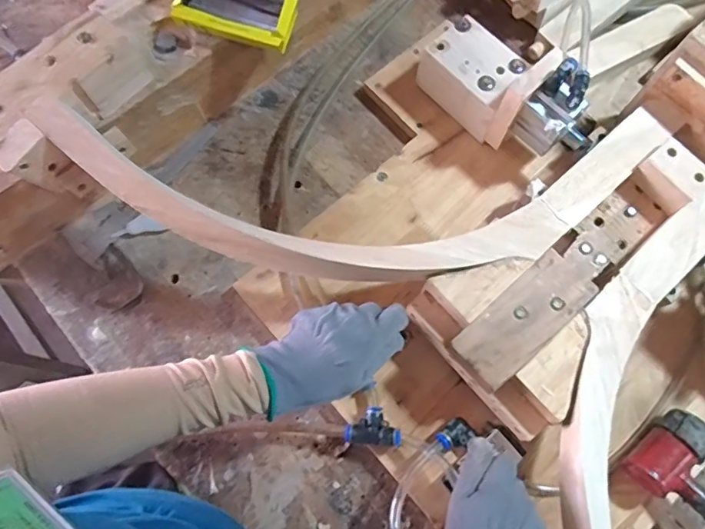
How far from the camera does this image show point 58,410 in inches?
14.20

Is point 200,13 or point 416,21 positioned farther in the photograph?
point 416,21

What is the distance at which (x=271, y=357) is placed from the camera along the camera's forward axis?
1.383 feet

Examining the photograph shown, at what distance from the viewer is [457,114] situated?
2.026 feet

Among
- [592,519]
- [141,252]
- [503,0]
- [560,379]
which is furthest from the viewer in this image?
[503,0]

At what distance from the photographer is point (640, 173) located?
545mm

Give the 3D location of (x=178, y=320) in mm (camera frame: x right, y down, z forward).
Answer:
(-197, 63, 588)

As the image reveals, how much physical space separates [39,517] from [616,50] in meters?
0.757

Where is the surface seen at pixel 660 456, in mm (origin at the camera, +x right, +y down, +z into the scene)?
(293, 182, 492)

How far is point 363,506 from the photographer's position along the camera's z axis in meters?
0.529

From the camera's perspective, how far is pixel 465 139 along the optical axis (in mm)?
636

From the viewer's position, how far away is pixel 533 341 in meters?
0.472

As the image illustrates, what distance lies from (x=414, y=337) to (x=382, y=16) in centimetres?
44.6

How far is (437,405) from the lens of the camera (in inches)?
21.17

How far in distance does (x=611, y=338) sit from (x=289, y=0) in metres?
0.472

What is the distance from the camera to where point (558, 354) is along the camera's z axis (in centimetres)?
47.0

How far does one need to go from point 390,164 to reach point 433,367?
24.3 centimetres

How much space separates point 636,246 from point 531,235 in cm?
11.4

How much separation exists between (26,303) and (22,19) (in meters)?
0.808

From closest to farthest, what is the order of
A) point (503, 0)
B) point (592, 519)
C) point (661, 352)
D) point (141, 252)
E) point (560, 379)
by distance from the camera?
point (592, 519) → point (560, 379) → point (661, 352) → point (141, 252) → point (503, 0)

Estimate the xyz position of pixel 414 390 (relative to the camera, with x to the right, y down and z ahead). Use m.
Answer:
(0.065, 0.132, 0.543)
